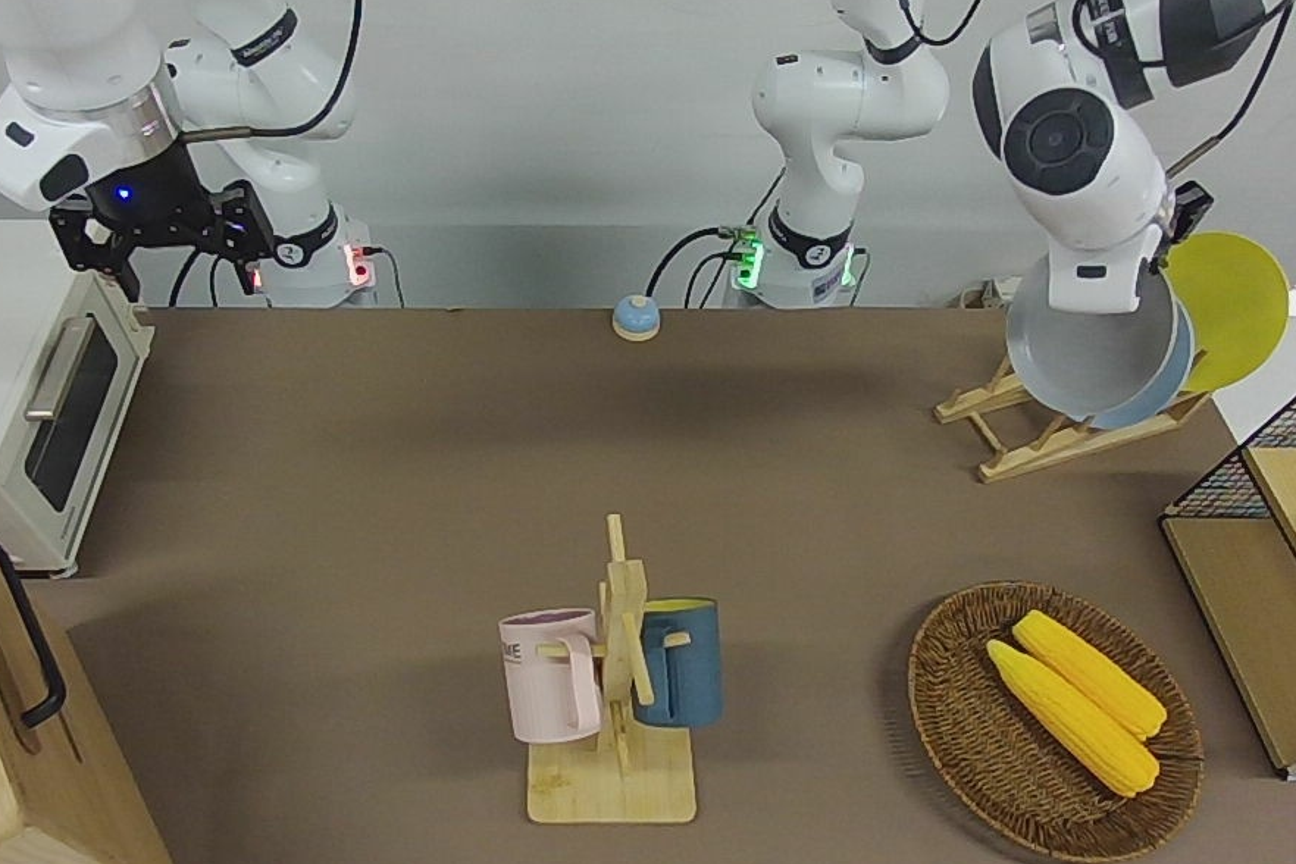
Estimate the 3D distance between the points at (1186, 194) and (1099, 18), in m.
0.242
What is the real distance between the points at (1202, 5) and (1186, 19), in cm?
1.1
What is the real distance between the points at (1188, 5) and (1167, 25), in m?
0.015
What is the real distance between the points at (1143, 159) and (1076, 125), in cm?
6.6
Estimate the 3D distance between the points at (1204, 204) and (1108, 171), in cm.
25.8
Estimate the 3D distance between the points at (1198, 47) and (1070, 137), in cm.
10.6
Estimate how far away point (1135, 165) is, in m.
0.629
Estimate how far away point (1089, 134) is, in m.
0.611
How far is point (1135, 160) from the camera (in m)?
0.627
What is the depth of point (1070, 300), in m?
0.750
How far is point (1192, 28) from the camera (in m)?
0.609
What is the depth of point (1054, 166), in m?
0.627
